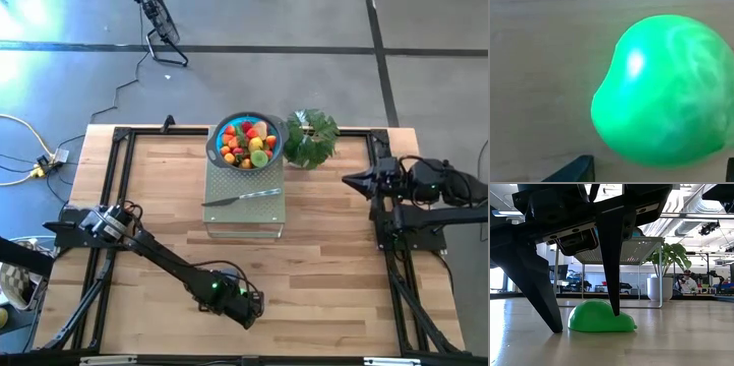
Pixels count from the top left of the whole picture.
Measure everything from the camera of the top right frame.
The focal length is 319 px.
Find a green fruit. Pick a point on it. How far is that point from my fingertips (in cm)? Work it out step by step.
Where the fingertips would meet: at (658, 172), depth ≈ 11.0 cm
Green fruit: at (674, 90), depth ≈ 7.9 cm
Ahead = object depth - fingertip depth = 7.9 - 11.0 = -3.1 cm
Right of the fingertips ≈ 0.1 cm
Down from the fingertips ≈ -2.6 cm
Distance = √(ahead² + right² + down²) = √((-3.1)² + 0.1² + (-2.6)²) = 4.0 cm
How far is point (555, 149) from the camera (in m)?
0.101
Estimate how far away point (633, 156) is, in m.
0.090
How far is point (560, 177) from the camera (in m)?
0.085
